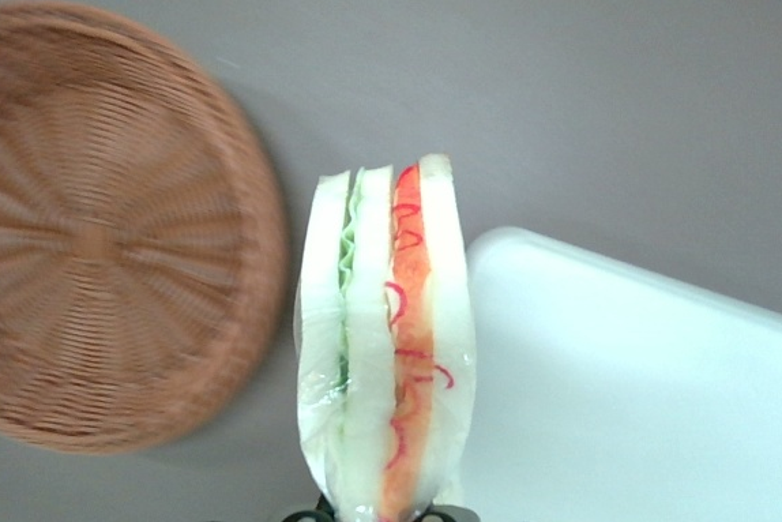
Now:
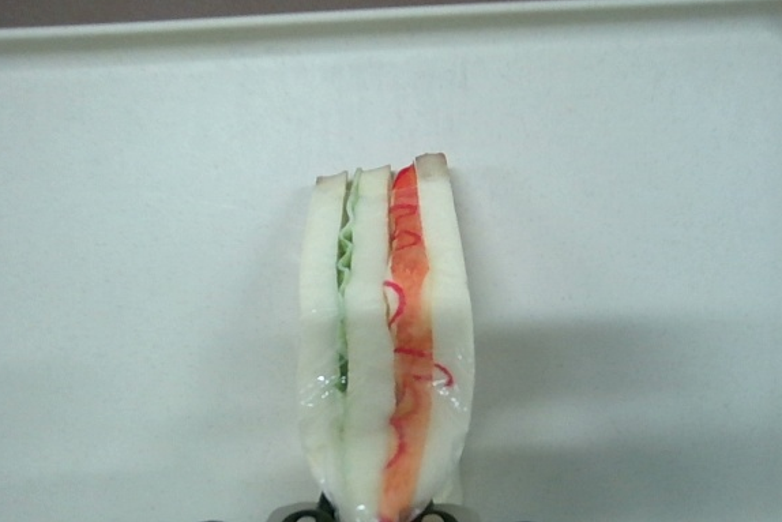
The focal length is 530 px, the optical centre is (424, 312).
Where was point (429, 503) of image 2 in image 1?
on the gripper
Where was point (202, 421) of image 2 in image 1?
[575, 454]
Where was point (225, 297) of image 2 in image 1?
[616, 402]
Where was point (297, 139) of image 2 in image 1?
[688, 344]
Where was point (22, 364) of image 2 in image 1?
[504, 393]
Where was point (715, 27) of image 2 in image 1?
out of view
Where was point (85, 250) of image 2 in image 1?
[561, 353]
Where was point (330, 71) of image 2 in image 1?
[720, 319]
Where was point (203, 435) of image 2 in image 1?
[572, 460]
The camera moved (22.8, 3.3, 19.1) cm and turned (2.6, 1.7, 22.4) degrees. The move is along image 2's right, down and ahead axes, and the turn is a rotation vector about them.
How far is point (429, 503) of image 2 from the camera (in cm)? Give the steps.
Match in image 1: it moves with the camera, so can't triangulate
Depth by eye ~ 12.8 cm
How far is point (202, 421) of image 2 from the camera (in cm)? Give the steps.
Match in image 1: (575, 454)
Lens distortion: small
With the camera's turn undone = (575, 454) rotated by (-2.6, -1.7, -22.4) degrees = (607, 412)
Disparity in x = 607 - 202 = 405 px
Pixels from centre = 607 - 424 = 183 px
Depth = (focal length * move right - pixels from centre * move ahead) / disparity = (530 * 22.8 - 183 * 19.1) / 405 = (12084 - 3495.3) / 405 = 8588.7 / 405 = 21.2 cm
